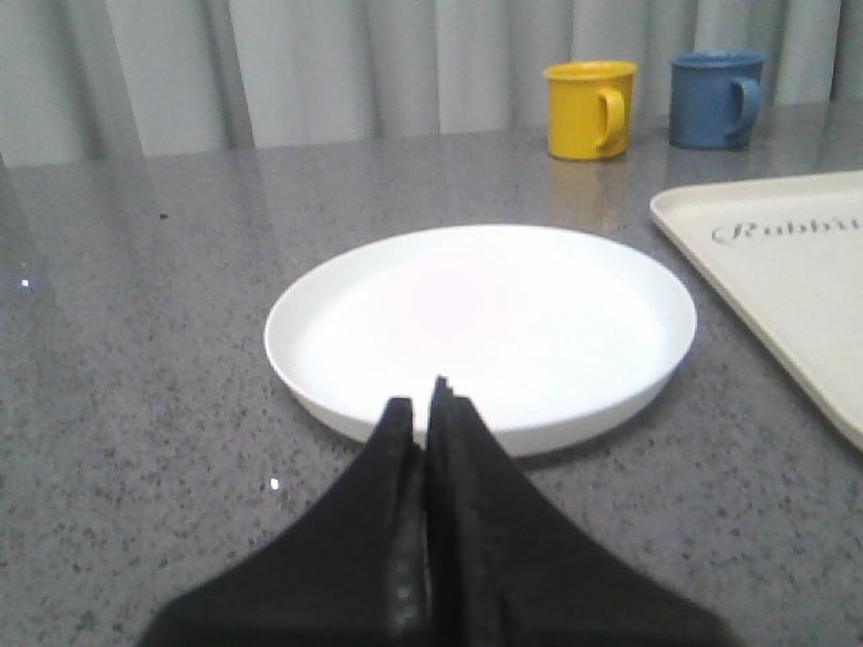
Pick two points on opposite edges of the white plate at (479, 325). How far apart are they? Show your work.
Actual span ~ 17.2 cm
Opposite edges: (269, 315), (685, 358)
Apparent span = sqrt((685 - 269)**2 + (358 - 315)**2) = 418 px
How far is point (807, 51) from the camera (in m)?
0.666
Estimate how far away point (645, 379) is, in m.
0.256
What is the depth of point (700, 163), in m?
0.528
